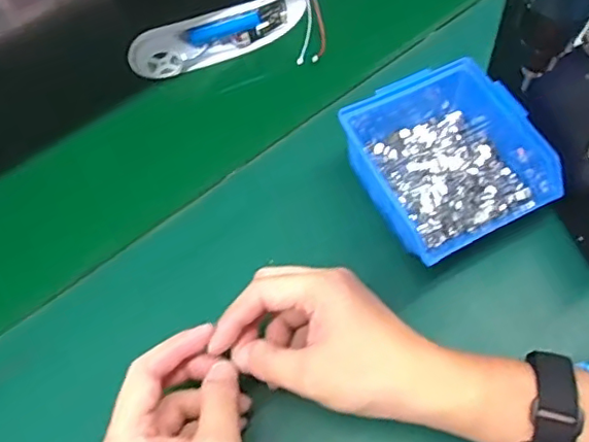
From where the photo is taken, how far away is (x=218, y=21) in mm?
543

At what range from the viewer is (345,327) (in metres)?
0.339

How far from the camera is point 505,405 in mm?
322

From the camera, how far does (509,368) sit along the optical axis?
338 millimetres

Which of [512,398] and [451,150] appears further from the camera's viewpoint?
[451,150]

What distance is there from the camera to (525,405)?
323 millimetres

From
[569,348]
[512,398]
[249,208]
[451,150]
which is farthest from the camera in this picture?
[249,208]

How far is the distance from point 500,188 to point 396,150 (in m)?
0.088

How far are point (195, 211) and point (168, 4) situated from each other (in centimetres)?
34.4

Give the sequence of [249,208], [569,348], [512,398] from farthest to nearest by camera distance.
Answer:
1. [249,208]
2. [569,348]
3. [512,398]

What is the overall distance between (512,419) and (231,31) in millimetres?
412

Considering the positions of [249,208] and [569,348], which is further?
[249,208]

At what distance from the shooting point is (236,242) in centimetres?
51.4

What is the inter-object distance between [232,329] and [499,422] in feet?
0.523

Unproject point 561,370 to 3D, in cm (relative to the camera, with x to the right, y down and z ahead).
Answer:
(15.6, 8.6, 33.6)

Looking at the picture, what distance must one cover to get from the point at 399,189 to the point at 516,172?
0.315ft

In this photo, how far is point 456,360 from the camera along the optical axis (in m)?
0.339

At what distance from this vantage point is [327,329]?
34.0cm

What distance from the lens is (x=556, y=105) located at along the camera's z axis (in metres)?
0.387

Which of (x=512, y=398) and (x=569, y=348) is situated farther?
(x=569, y=348)

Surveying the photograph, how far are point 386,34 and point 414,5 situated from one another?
39 mm

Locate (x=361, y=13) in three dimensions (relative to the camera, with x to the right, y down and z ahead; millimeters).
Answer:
(69, -207, 564)

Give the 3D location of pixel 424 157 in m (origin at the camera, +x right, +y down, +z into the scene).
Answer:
(0.108, -0.053, 0.466)
